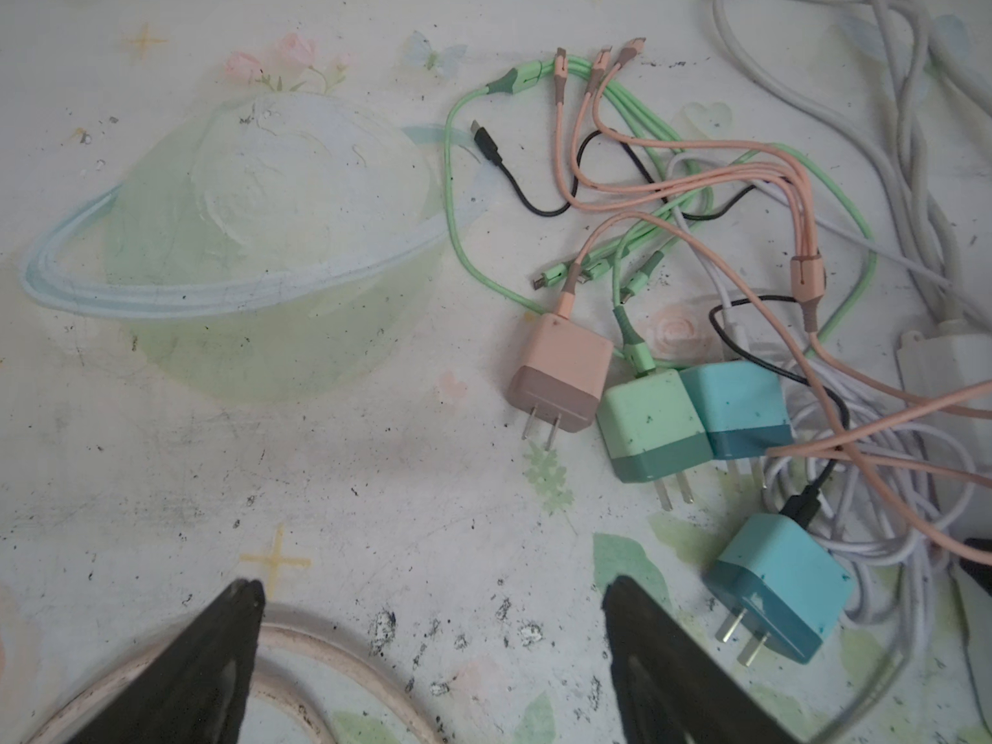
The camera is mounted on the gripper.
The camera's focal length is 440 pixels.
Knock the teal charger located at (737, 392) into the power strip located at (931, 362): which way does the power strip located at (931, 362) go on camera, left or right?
Right.
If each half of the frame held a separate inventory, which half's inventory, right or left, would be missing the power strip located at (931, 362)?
Left.
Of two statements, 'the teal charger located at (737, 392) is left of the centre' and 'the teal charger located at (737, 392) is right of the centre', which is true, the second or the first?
The second.
